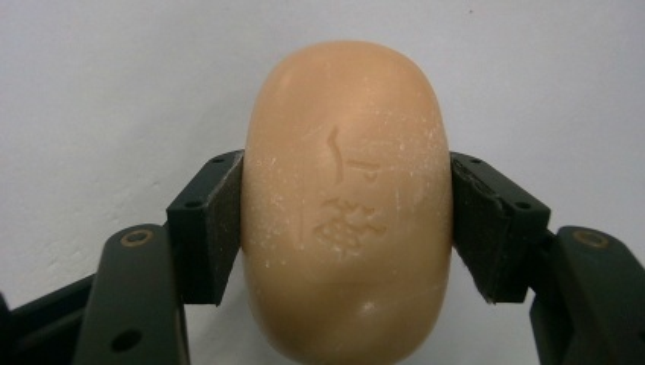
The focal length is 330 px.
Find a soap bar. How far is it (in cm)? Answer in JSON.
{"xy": [347, 193], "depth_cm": 7.4}
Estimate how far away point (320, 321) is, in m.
0.076
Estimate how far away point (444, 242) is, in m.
0.084
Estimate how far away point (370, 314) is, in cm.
7.6
